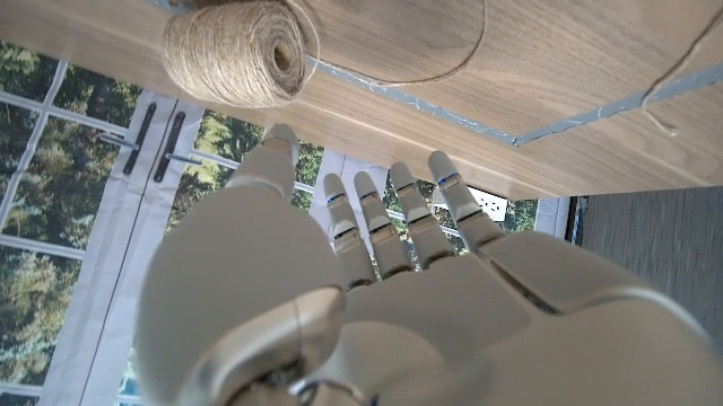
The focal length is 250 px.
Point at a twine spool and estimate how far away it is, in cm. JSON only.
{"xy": [234, 49], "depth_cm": 18.0}
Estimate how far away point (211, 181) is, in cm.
46.4
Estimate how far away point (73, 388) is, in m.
0.403
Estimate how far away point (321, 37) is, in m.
0.222
